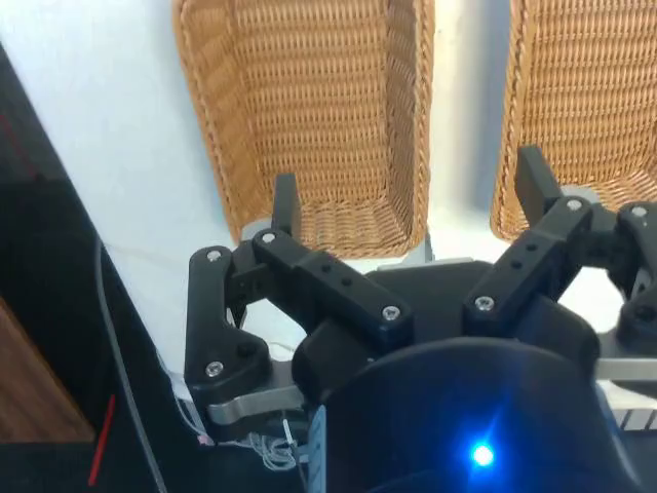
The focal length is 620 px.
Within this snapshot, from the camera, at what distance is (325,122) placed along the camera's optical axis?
59.9cm

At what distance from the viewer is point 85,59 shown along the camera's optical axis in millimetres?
570

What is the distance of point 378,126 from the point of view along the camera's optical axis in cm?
60.2

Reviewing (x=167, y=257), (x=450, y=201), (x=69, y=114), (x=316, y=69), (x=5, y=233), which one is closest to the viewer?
(x=316, y=69)

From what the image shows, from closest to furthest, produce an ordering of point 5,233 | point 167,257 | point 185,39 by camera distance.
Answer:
point 185,39
point 167,257
point 5,233

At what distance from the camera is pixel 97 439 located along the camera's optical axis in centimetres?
119.3

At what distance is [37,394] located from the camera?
1062 millimetres

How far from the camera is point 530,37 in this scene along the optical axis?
1.585 ft

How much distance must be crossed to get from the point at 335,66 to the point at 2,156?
2.441 ft

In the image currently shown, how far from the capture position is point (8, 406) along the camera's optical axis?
108.8 cm

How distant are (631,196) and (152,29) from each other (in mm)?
481

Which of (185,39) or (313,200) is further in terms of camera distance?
(313,200)

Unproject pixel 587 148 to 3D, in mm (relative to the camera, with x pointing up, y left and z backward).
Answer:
(106, -250, -612)

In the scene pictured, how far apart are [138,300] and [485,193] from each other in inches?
18.00

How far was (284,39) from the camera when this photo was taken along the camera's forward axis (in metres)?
0.540

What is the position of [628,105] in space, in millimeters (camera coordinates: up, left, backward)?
(140, -274, -579)

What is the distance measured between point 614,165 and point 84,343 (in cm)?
98.2

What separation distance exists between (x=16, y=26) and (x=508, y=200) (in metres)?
0.473

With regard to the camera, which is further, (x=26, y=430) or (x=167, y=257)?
(x=26, y=430)

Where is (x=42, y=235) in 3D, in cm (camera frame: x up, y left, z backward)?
(3.8, 50.1, -109.4)

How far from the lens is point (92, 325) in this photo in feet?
3.977

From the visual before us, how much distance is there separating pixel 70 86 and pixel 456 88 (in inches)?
14.20

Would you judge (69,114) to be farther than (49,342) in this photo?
No
